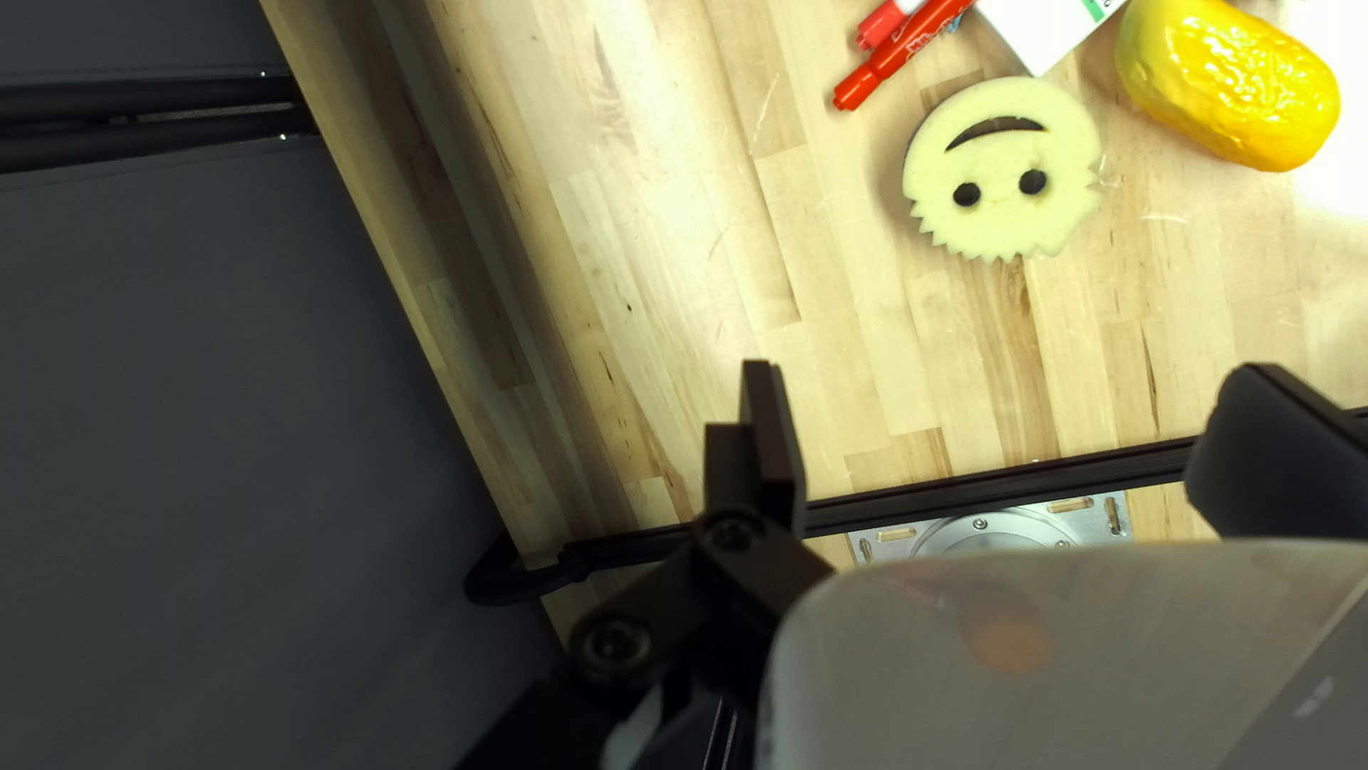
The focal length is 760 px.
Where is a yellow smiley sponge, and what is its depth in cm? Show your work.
Pixel: (1004, 150)
Endpoints: (1002, 78), (1002, 258)
Size in pixels = 258 − 78 = 180 px
Real size ≈ 9.6 cm
Depth = focal length × real size / size in pixels = 760 × 9.6 / 180 = 40.5 cm
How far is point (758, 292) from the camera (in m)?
0.518
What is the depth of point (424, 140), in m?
0.534
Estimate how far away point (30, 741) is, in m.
0.357
